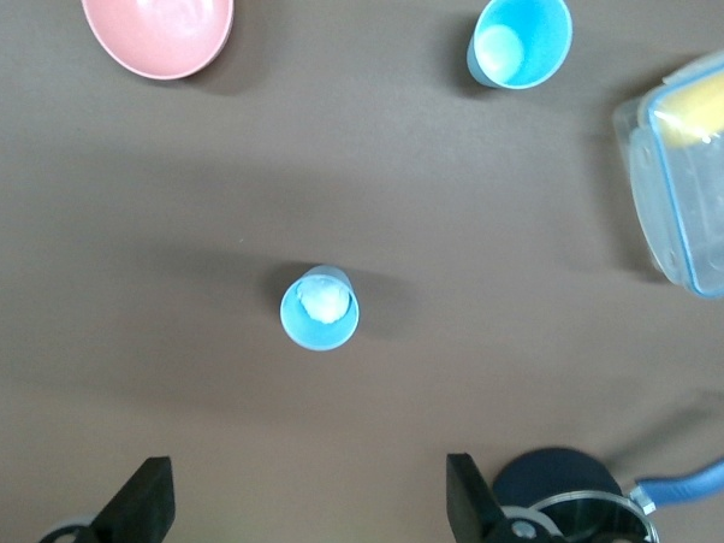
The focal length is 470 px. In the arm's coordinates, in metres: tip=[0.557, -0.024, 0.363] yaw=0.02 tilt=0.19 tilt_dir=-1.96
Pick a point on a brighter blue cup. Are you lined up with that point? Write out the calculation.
Brighter blue cup: at (520, 47)
Going straight down, the gripper lands at: (354, 249)
Gap right in the picture ≈ 0.158 m
Gap up in the picture ≈ 0.196 m
Picture right, in the arm's axes = (cos(yaw), sin(yaw)) = (cos(0.02), sin(0.02)) = (1.000, 0.020)
Picture up, in the arm's axes = (-sin(yaw), cos(yaw)) = (-0.020, 1.000)
Move = gap right * picture right + gap up * picture up = 0.158 * (1.000, 0.020) + 0.196 * (-0.020, 1.000) = (0.154, 0.199) m
Target = tip + move = (0.557, -0.024) + (0.154, 0.199) = (0.711, 0.175) m
Distance to move = sqrt(0.154^2 + 0.199^2) = 0.252 m
Lined up (within 0.02 m)? 0.252 >= 0.02, so no
